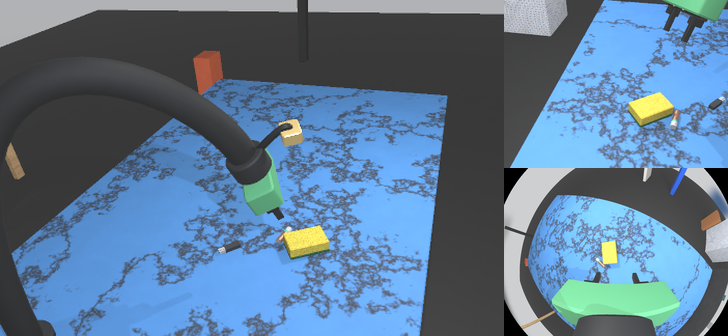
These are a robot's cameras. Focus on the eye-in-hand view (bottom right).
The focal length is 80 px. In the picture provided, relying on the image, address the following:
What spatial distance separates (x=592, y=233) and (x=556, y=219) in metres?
0.393

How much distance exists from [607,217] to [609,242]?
144 mm

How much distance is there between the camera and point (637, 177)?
3.573 feet

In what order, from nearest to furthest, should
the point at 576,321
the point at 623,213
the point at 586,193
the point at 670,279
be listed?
1. the point at 576,321
2. the point at 670,279
3. the point at 623,213
4. the point at 586,193

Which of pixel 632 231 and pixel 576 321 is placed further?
pixel 632 231

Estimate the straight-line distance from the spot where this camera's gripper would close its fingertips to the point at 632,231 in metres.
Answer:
0.243

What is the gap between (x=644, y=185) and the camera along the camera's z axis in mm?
1030

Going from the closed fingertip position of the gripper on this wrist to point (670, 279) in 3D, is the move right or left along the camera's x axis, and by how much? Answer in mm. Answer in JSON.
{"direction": "right", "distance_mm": 256}

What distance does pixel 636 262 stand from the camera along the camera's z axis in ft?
1.022

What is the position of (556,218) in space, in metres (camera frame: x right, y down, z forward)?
(-0.476, -0.267, 0.429)

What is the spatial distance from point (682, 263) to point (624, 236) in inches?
12.92

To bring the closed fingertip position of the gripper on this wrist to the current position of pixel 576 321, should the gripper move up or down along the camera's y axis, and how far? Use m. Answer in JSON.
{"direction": "down", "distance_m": 0.032}

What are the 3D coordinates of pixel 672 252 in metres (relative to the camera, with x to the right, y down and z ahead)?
(0.269, 0.002, 0.291)

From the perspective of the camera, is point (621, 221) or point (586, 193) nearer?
point (621, 221)

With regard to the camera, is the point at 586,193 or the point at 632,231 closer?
the point at 632,231

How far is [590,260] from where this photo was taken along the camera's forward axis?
0.341m

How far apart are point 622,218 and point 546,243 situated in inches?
22.79

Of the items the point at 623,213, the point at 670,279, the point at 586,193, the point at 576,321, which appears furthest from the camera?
the point at 586,193

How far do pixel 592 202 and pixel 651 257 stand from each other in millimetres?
461

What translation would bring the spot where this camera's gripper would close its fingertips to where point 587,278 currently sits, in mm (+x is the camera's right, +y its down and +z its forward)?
(-142, 81, 184)

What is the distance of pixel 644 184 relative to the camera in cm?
103.4

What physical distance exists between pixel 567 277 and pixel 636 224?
1.508 feet

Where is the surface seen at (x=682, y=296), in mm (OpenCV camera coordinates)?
(365, 245, 247)

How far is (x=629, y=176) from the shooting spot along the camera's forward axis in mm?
1120

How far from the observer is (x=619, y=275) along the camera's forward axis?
31.4 cm

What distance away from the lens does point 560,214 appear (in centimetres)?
42.6

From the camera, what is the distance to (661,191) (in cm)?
96.8
